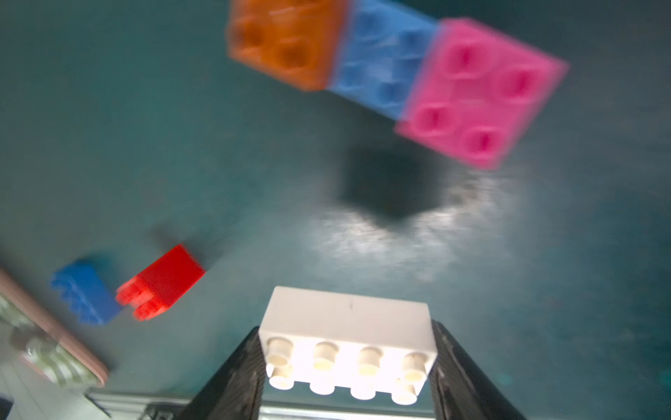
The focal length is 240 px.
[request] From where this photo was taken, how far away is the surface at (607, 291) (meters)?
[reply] 0.126 m.
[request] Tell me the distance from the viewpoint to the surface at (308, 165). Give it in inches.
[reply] 5.5 in.
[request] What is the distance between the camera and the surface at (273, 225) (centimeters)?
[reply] 16.8 cm.
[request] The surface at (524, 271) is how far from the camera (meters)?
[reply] 0.133 m.
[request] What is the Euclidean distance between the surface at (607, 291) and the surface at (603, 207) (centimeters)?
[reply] 5.0 cm.
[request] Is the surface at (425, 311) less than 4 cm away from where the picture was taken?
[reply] No.
